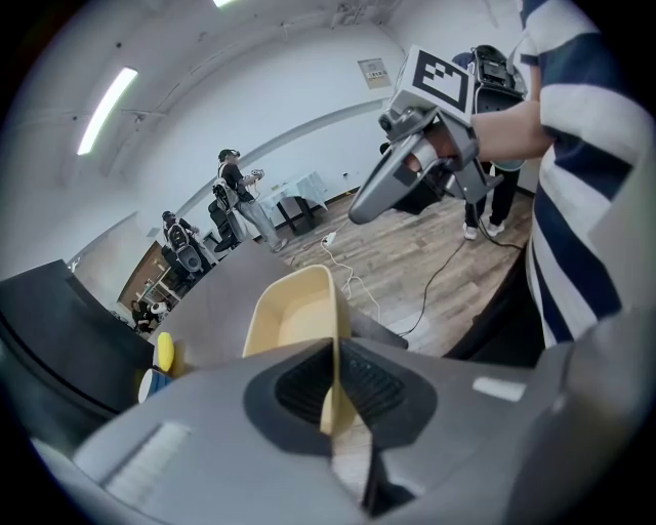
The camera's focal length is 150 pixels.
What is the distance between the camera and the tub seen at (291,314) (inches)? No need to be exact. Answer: Roughly 7 in.
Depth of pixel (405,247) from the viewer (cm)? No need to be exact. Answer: Approximately 137 cm.
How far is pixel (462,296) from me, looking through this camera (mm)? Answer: 845 mm from the camera.
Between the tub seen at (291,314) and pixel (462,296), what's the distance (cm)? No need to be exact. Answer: Approximately 116 cm.
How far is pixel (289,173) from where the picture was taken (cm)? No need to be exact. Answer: I'd estimate 250 cm.
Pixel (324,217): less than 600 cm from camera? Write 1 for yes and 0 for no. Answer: 1
